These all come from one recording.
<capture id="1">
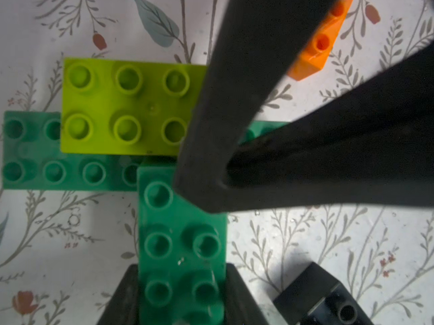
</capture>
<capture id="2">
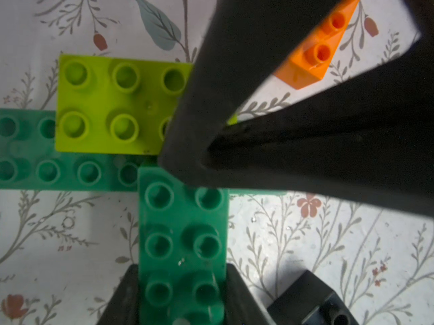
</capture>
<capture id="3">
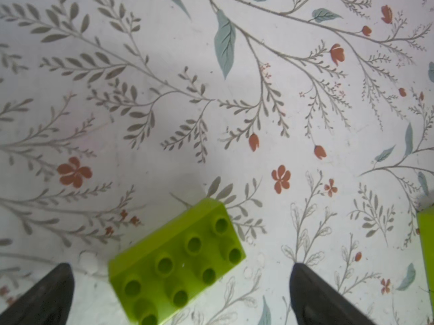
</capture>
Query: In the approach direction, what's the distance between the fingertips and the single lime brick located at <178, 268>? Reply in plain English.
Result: Approximately 0.6 centimeters.
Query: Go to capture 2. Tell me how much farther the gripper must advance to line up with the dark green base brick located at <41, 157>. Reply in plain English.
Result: Looks like 2.3 centimeters.
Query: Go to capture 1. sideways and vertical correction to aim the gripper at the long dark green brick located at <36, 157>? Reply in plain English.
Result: 6.3 centimeters left and 4.1 centimeters up, then it's aligned.
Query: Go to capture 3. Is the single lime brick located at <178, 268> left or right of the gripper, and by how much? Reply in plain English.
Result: Should be 0.3 centimeters left.
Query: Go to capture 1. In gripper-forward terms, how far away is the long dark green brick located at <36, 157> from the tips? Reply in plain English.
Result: About 2.1 centimeters.
